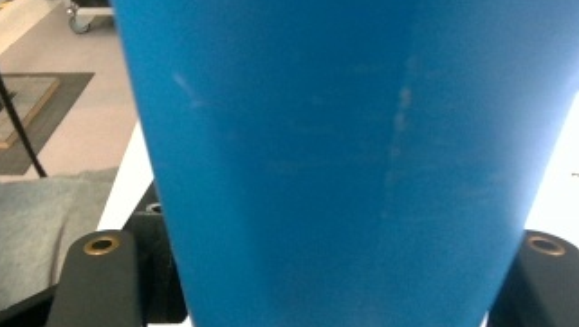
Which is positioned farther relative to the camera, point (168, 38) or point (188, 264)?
point (188, 264)

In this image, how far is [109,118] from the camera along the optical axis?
126.5 centimetres

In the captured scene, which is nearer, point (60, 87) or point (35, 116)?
point (35, 116)

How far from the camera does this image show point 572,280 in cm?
6.8

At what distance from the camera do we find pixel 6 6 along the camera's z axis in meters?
1.977

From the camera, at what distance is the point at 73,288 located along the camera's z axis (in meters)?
0.062

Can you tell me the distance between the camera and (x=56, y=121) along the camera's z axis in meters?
1.240

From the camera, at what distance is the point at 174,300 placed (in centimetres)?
7.7

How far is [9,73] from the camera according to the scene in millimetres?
1465

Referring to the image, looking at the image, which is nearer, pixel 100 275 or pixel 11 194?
pixel 100 275

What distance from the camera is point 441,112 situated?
0.041m

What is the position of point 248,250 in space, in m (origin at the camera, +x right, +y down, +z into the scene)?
(-0.006, 0.011, 0.052)

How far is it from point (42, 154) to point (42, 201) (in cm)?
97.7

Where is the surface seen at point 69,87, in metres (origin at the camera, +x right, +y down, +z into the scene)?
(-0.821, -0.282, 1.395)

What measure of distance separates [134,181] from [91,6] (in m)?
1.819

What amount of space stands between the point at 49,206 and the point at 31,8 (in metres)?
2.217

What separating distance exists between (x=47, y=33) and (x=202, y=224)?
2.121 metres

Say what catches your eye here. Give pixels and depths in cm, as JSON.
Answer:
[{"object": "blue wall", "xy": [367, 145], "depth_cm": 4.2}]
